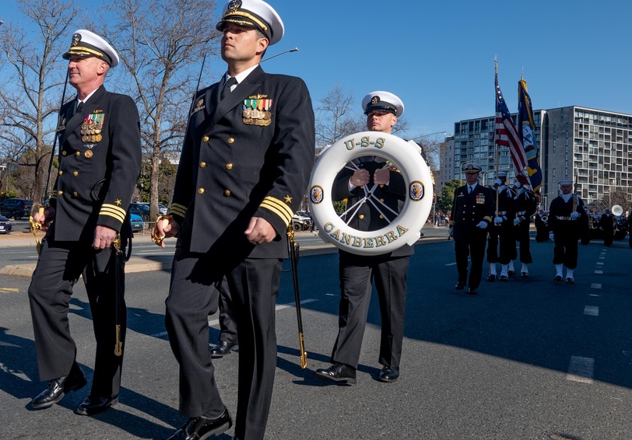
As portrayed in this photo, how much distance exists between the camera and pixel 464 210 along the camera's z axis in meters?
10.3

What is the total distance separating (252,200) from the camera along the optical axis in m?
3.06

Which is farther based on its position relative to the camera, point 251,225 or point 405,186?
point 405,186

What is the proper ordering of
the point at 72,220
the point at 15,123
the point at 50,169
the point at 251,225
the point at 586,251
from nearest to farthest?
the point at 251,225, the point at 72,220, the point at 50,169, the point at 586,251, the point at 15,123

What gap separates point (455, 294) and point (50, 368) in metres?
6.91

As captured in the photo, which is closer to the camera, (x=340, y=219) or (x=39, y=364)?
(x=39, y=364)

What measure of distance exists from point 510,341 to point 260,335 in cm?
377

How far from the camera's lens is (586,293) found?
1039 cm

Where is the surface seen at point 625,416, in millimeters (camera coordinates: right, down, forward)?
(1774, 1127, 3968)

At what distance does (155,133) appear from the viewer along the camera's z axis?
3388 cm

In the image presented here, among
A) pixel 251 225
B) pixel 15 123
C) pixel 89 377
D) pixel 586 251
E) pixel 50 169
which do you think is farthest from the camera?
pixel 15 123

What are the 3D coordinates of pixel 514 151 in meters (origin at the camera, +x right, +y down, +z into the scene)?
(5.66, -1.97, 19.89)

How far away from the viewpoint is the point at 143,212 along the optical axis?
156 ft

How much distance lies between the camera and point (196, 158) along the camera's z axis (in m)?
3.14

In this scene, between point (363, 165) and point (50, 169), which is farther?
point (50, 169)

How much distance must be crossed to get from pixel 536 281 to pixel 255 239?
1029cm

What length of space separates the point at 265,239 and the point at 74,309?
212 inches

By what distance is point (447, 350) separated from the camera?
5.67 m

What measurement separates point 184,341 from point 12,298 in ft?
20.0

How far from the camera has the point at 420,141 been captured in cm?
4963

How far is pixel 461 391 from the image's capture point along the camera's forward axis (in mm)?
4411

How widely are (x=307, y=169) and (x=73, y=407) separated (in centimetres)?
196

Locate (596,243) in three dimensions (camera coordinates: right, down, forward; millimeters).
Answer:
(14371, 1215, 35564)
